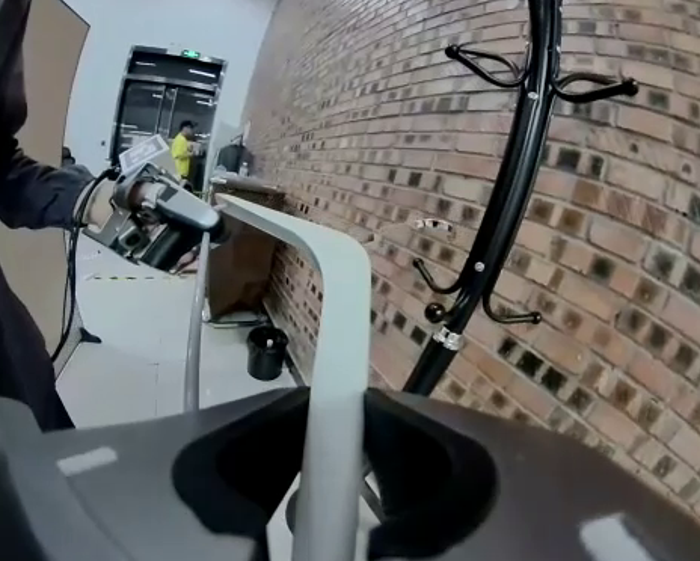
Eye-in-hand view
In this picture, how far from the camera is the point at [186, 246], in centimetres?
23.9 centimetres

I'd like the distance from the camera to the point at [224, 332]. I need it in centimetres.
152.7 centimetres

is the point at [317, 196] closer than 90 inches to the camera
yes

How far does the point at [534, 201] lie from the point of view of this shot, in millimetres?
403 millimetres

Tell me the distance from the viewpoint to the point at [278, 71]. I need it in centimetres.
184.3 centimetres

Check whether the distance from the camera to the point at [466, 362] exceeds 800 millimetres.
no

